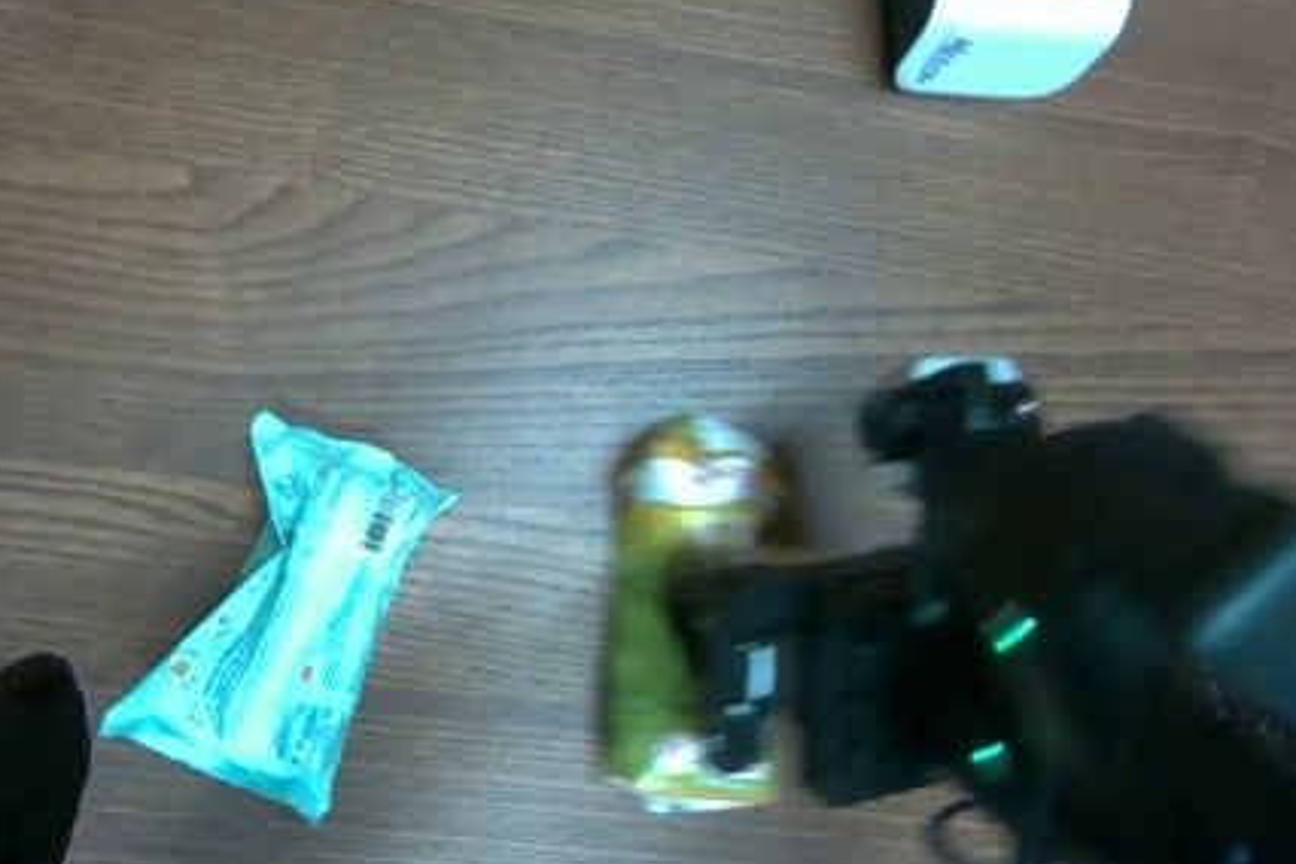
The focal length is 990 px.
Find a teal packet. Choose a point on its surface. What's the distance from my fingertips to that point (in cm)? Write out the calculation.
Where the fingertips would meet: pixel (579, 715), depth ~ 9.5 cm
Teal packet: pixel (241, 707), depth ~ 33.5 cm
Forward = object depth - fingertip depth = 33.5 - 9.5 = 24.0 cm
Right of the fingertips ~ -11.7 cm
Down from the fingertips ~ 8.2 cm
Distance = sqrt(forward**2 + right**2 + down**2) = sqrt(24.0**2 + (-11.7)**2 + 8.2**2) = 27.9 cm
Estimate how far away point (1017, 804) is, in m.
0.251
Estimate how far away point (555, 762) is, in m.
0.381
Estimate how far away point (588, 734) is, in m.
0.385
